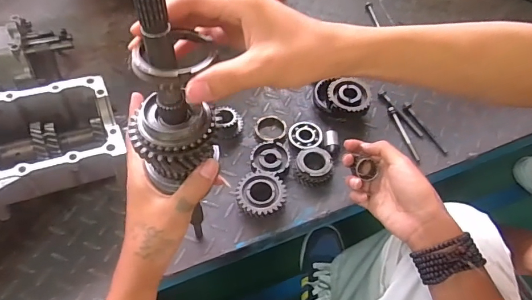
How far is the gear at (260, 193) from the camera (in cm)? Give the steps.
Edges: (234, 193), (286, 193)
Actual size ≈ 7.1 cm
Size in the image = 286 − 234 = 52 px
Focal length ≈ 400 px
Depth = focal length × actual size / size in the image = 400 × 7.1 / 52 = 54.6 cm
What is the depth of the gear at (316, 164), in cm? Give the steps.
Edges: (294, 166), (333, 166)
Actual size ≈ 5.7 cm
Size in the image = 333 − 294 = 39 px
Depth = focal length × actual size / size in the image = 400 × 5.7 / 39 = 58.5 cm
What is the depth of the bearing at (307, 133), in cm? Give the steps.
Edges: (287, 135), (322, 135)
Actual size ≈ 5.4 cm
Size in the image = 322 − 287 = 35 px
Depth = focal length × actual size / size in the image = 400 × 5.4 / 35 = 61.7 cm
